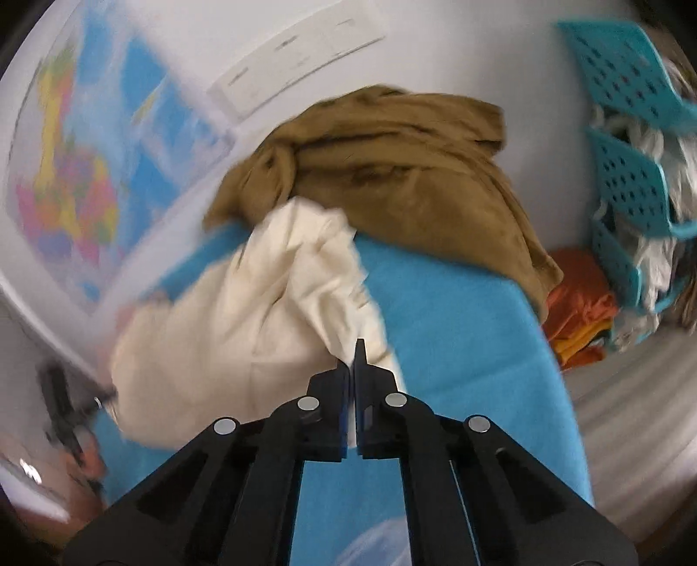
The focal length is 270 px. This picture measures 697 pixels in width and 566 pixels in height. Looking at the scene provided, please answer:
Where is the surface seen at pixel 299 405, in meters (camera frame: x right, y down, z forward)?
(-0.015, 0.038, 0.075)

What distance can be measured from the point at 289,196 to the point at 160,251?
380 mm

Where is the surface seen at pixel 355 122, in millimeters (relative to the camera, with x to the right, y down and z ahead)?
(6, -178, 265)

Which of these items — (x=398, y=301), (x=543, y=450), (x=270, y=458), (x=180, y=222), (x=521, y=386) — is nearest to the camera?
(x=270, y=458)

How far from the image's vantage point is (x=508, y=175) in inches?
15.75

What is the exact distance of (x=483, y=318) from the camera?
15.7 cm

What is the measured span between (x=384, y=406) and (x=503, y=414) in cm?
8.7

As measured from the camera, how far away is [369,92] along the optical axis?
0.296 metres

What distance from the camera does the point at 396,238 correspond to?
233mm

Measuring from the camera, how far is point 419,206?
0.219 meters

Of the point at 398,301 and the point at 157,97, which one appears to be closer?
the point at 398,301

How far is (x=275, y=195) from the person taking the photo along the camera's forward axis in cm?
32.2

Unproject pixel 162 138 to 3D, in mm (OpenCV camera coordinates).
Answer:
(-326, -248, 332)

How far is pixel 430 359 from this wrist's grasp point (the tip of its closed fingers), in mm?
60

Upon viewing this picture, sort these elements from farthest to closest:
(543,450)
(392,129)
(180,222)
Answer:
(180,222)
(392,129)
(543,450)

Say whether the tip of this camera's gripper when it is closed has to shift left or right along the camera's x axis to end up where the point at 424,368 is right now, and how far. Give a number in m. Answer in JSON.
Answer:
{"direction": "right", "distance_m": 0.045}

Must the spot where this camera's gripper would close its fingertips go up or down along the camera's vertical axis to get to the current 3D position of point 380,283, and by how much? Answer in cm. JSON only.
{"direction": "up", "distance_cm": 3.4}

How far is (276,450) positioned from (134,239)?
638 millimetres

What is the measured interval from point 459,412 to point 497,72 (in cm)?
46.8

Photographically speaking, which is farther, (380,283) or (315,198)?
(315,198)

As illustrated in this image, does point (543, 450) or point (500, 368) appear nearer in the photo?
point (543, 450)

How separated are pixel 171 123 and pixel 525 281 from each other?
20.65 inches

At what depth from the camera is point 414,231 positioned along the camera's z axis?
0.218 metres

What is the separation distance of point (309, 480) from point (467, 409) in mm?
112

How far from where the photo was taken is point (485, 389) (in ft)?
0.421

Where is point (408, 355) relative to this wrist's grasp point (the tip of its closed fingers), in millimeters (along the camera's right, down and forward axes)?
(37, 13, 42)

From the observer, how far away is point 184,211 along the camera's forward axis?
0.437m
